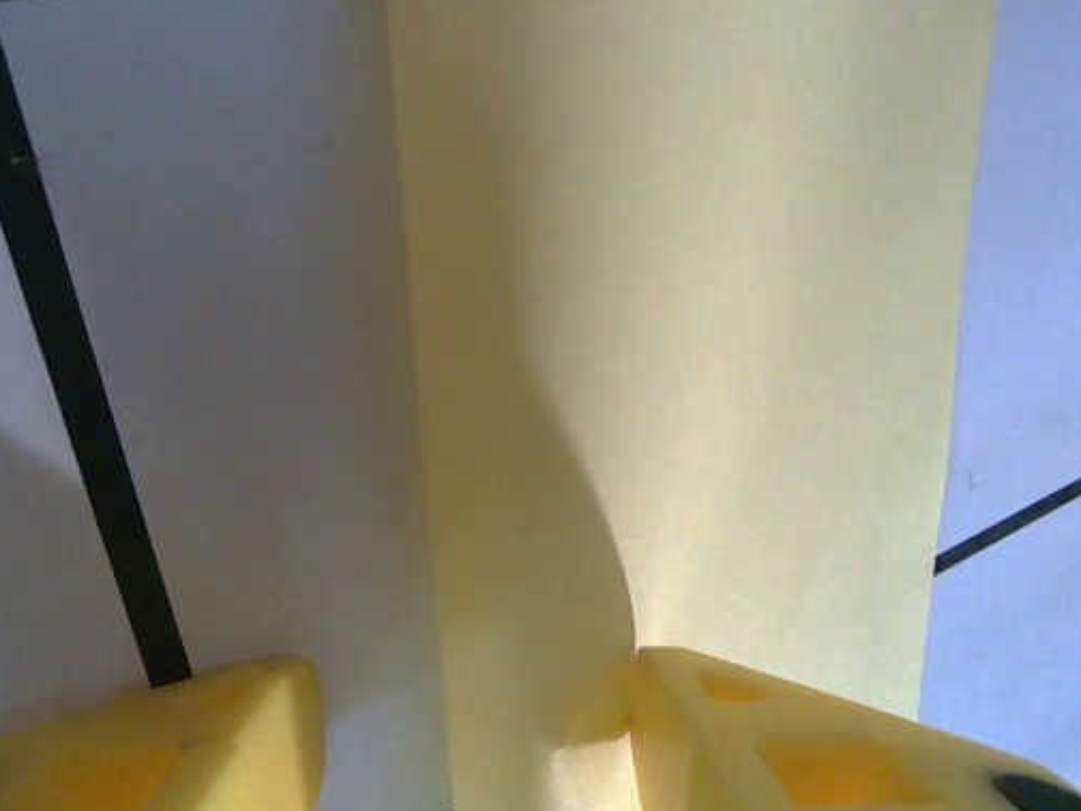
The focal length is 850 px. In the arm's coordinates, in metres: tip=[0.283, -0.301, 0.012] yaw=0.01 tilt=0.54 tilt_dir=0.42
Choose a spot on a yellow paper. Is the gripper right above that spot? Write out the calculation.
Yellow paper: at (693, 80)
Going straight down, the gripper lands at: (447, 665)
Error right in the picture ≈ 0.031 m
Error up in the picture ≈ 0.065 m
Picture right, in the arm's axes = (cos(yaw), sin(yaw)) = (cos(0.01), sin(0.01)) = (1.000, 0.010)
Picture up, in the arm's axes = (-sin(yaw), cos(yaw)) = (-0.010, 1.000)
Move = error right * picture right + error up * picture up = 0.031 * (1.000, 0.010) + 0.065 * (-0.010, 1.000) = (0.030, 0.065) m
New position = tip + move = (0.283, -0.301) + (0.030, 0.065) = (0.313, -0.236) m
Distance to move = sqrt(0.030^2 + 0.065^2) = 0.072 m
Lined up (within 0.02 m)? 0.072 >= 0.02, so no
